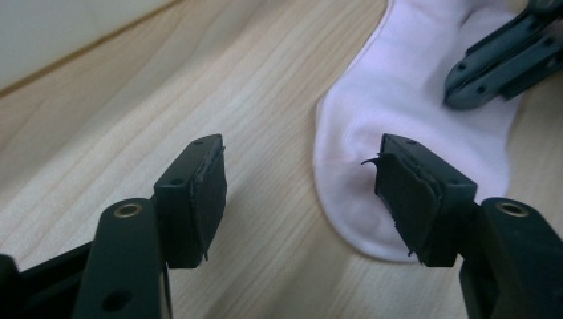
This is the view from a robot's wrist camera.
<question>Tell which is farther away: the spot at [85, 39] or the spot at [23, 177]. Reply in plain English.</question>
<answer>Checking the spot at [85, 39] against the spot at [23, 177], the farther from the camera turns out to be the spot at [85, 39].</answer>
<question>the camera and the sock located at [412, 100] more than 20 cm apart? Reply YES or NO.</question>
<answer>NO</answer>
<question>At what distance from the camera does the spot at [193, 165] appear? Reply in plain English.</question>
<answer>Along the camera's viewing axis, the spot at [193, 165] is 7.8 cm out.</answer>
